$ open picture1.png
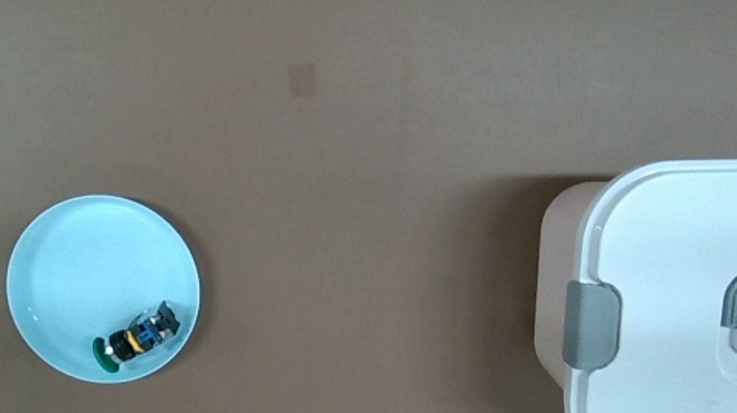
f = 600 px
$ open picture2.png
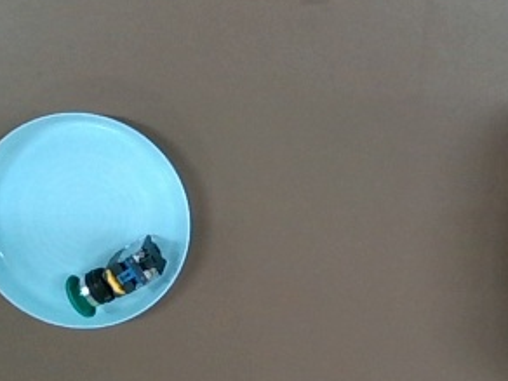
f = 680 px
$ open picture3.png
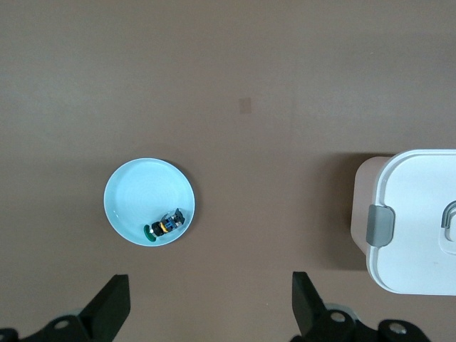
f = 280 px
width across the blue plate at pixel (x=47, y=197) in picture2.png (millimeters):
183
